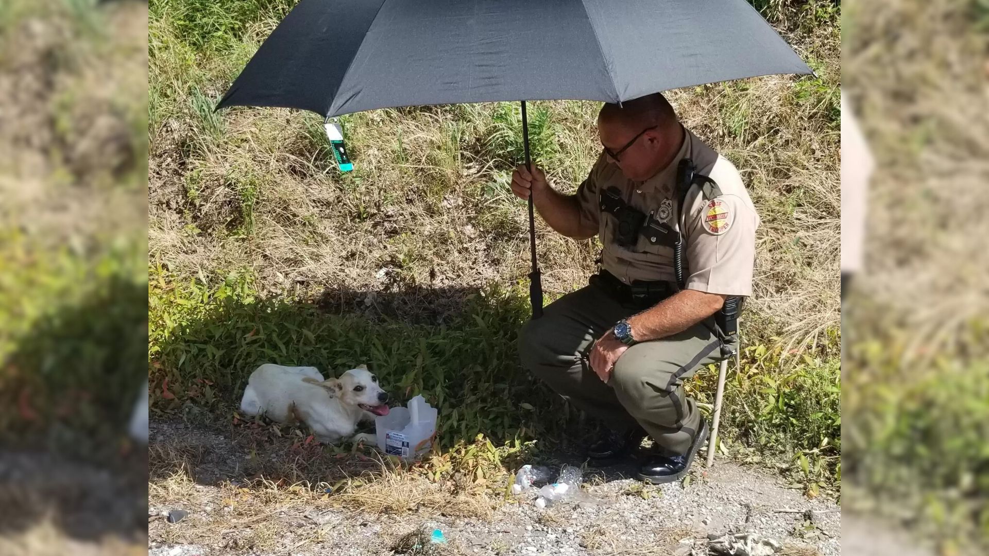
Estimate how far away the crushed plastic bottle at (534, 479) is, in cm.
373.2
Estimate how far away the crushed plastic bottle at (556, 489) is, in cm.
362.9
